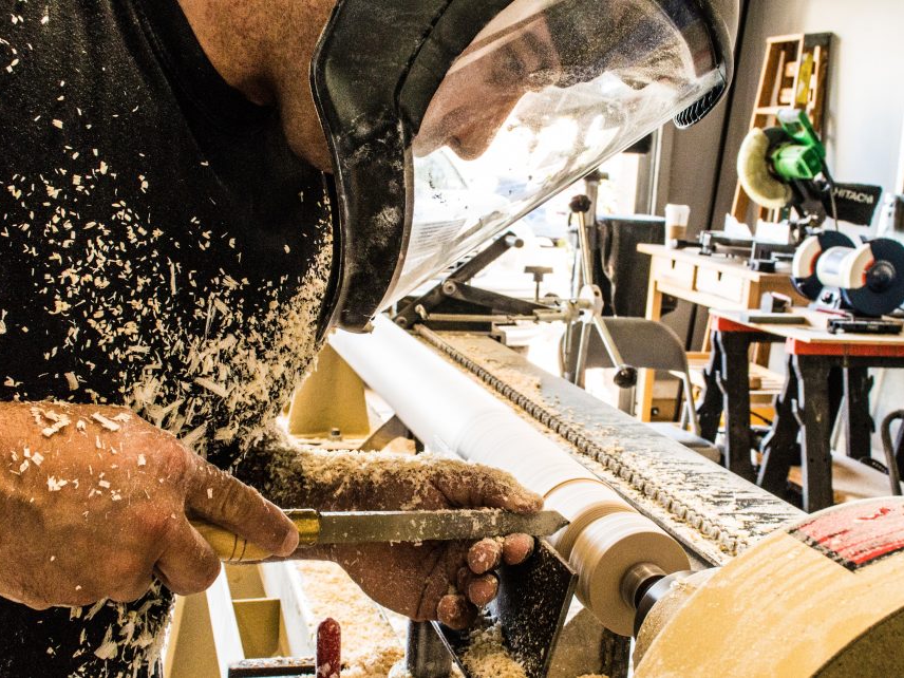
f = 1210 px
Query: Need depth of the green power tool located at <799, 174> from the camera. I need it in m. Tell me briefly.
Result: About 3.66 metres from the camera.
Query: how far away is the tripod from the camera in this shot
I need it in m. Tell me briefly.
Result: Roughly 3.16 metres from the viewpoint.
Query: Compared with pixel <165, 284>, is the workbench located at <821, 395> closer to the camera?
Result: No.
Query: From where this photo was taken, how far away is pixel <200, 95> in m? Tell me briefly.
Result: About 1.31 metres.
Query: Need depth of pixel <623, 568> from the camera. I need it in m. Tell me briefly.
Result: Roughly 1.50 metres from the viewpoint.
Query: How much distance lies between the workbench located at <821, 395> and the green power tool located at <799, 174>, point to point in m? Answer in a sentence.
Result: My estimate is 0.94 metres.
Query: How far into the scene is pixel <549, 137>, counting from the camera in m? Tell me briefly.
Result: Around 1.40 metres.
